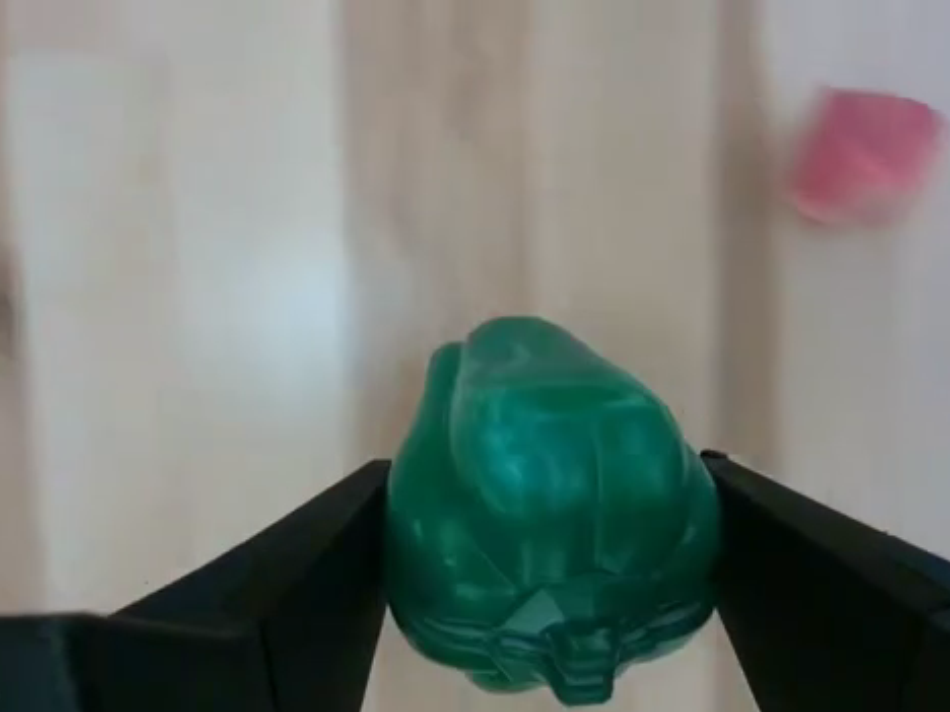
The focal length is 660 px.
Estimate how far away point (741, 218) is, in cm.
15.6
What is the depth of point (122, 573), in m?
0.177
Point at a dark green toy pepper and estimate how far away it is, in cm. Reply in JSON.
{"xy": [549, 510], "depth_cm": 7.7}
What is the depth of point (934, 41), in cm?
14.9
